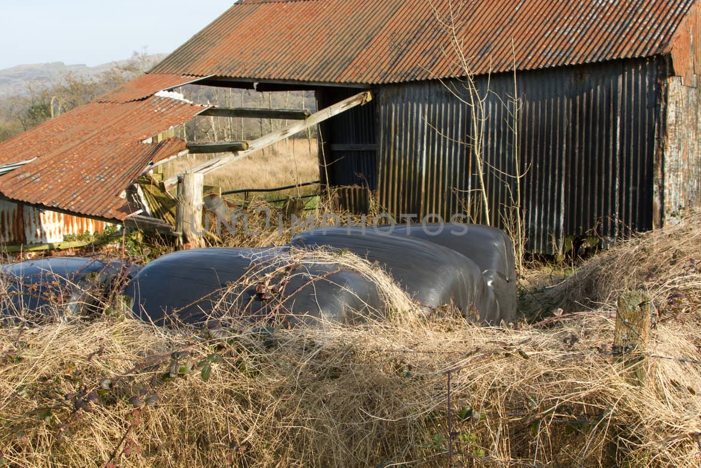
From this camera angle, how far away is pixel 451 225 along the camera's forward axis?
24.5 ft

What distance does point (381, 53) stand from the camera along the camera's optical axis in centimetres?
1242

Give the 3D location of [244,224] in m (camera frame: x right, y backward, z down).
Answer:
(-1.63, -10.73, -0.14)

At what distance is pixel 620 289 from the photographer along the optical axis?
663 centimetres

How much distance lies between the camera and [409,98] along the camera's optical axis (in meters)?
11.7

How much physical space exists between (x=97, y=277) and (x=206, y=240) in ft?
12.3

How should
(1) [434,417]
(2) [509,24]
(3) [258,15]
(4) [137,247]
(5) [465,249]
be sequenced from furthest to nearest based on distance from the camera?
(3) [258,15] → (2) [509,24] → (4) [137,247] → (5) [465,249] → (1) [434,417]

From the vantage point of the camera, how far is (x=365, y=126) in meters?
14.0

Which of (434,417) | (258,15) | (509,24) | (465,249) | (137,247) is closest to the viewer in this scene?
(434,417)

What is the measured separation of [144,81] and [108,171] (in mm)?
5227

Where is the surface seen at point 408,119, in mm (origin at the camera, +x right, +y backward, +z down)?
(976, -11758, -1925)

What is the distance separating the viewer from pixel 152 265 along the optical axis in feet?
17.7

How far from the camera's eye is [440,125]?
11425 millimetres

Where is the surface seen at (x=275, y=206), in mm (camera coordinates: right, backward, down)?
(-1436, -13303, -524)

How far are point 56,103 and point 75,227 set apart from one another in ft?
119

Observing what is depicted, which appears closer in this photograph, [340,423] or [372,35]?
[340,423]

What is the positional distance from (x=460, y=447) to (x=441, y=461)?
0.12 meters

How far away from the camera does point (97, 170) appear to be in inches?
382

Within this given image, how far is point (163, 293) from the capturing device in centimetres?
498

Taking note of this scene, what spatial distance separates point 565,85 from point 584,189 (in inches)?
60.5

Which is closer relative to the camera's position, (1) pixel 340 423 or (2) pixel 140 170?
(1) pixel 340 423

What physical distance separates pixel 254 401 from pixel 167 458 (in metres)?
0.55

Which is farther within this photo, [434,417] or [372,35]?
[372,35]
